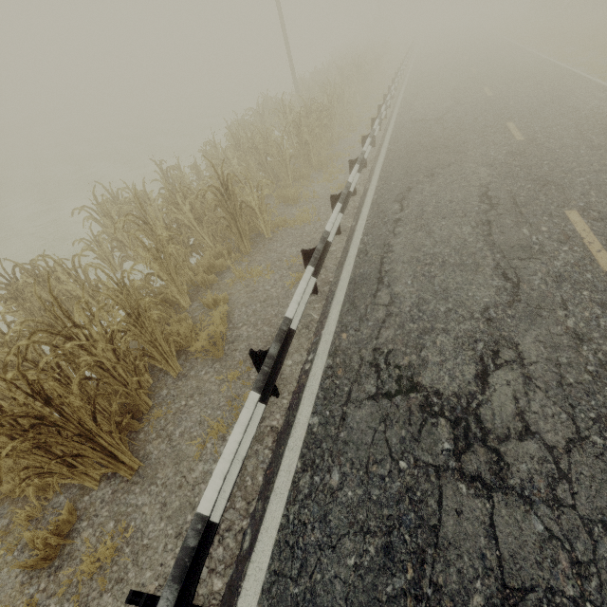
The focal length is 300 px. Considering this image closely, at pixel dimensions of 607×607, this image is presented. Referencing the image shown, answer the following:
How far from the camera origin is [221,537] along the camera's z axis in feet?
9.41

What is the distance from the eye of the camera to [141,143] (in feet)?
79.1

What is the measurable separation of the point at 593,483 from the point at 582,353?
1.43m

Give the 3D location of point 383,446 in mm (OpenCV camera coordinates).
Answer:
(800, 1426, 3031)

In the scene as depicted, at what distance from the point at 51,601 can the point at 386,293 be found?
498 cm

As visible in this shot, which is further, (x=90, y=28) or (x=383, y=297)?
(x=90, y=28)

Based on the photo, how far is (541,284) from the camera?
13.7 feet

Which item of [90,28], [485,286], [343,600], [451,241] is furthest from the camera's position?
[90,28]

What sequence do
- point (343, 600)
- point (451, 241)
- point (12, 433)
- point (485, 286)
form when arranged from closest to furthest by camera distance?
point (343, 600) < point (12, 433) < point (485, 286) < point (451, 241)

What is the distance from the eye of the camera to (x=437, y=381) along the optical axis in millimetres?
3420

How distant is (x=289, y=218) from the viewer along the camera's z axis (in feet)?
24.9

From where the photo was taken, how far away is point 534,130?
845 centimetres

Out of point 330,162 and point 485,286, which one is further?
point 330,162

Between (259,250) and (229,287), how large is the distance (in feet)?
4.31

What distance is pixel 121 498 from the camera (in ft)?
10.9

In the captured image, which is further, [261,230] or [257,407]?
[261,230]

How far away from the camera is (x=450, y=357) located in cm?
362

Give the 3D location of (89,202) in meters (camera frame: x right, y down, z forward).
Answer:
(-10.11, -4.77, 14.34)

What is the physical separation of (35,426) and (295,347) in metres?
2.92

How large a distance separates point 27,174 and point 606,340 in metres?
33.4

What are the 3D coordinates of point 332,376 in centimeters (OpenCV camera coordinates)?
(36, 91, 380)

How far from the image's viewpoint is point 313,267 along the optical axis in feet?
14.0
